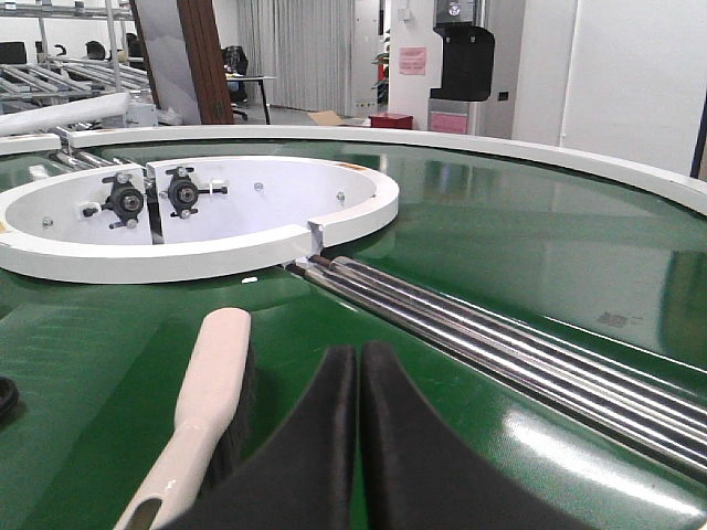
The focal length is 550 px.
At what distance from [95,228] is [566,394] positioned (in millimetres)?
860

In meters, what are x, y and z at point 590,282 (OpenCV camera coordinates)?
(0.276, 0.041, 0.642)

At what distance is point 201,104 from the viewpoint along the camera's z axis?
6.697 feet

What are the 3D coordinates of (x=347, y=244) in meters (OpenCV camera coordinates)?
(-0.009, -0.003, 0.772)

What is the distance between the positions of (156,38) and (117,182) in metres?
1.37

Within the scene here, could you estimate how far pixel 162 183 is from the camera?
1093 millimetres

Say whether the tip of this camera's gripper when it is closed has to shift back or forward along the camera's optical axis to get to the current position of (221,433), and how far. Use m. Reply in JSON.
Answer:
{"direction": "forward", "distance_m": 0.187}

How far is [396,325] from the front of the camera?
1.777 ft

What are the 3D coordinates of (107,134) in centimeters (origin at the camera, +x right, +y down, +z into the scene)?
(-67.8, -31.1, 151.3)

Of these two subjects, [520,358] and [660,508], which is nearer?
[660,508]

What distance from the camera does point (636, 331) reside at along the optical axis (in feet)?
1.74

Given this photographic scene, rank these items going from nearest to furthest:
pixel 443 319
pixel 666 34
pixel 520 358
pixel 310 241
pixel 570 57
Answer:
pixel 520 358 < pixel 443 319 < pixel 310 241 < pixel 666 34 < pixel 570 57

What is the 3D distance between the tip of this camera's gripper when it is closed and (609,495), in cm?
28.6

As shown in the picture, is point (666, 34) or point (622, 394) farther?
point (666, 34)

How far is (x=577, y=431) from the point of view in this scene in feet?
1.27

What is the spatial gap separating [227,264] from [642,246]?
22.08 inches

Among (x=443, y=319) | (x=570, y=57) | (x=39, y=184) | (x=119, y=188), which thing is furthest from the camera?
(x=570, y=57)

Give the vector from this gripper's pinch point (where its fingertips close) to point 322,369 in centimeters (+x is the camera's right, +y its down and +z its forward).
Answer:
(-0.6, -0.7, -2.0)

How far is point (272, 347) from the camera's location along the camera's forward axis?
0.50 meters

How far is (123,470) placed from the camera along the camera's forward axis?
351 millimetres

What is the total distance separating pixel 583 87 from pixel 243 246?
330.9cm

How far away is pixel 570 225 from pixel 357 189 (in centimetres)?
37.9

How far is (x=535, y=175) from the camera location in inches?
47.63

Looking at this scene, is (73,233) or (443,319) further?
(73,233)

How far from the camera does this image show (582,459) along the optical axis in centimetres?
35.9

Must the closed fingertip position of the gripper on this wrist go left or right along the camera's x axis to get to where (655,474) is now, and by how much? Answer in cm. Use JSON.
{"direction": "right", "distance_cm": 18.9}

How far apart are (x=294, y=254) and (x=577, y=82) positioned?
3262 mm
